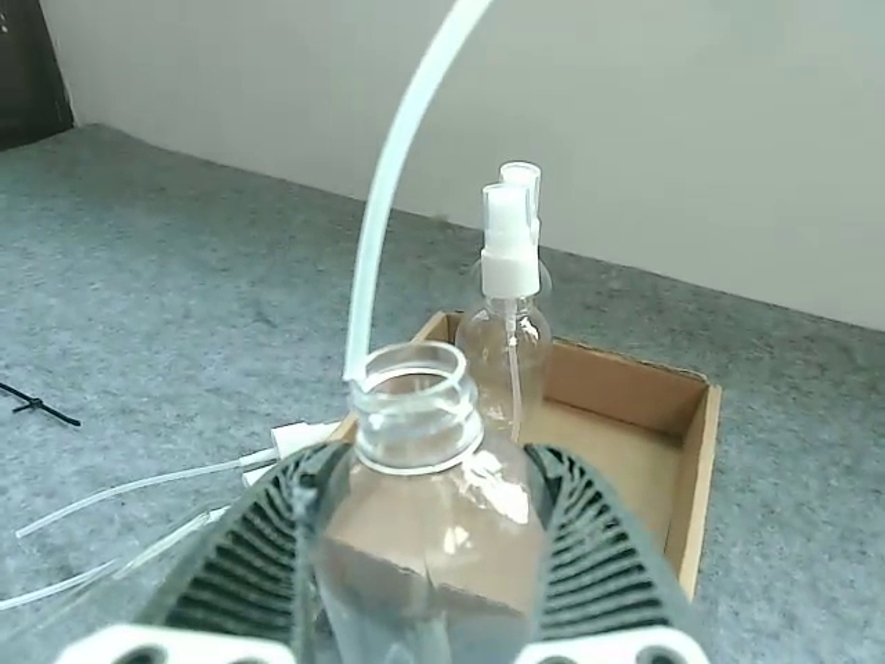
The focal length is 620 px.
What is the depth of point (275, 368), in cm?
37.3
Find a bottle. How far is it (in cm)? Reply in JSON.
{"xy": [432, 538], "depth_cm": 9.9}
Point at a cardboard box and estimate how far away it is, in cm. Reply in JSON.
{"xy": [640, 418], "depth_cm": 33.7}
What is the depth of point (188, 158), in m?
0.635
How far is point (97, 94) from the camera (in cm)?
66.6
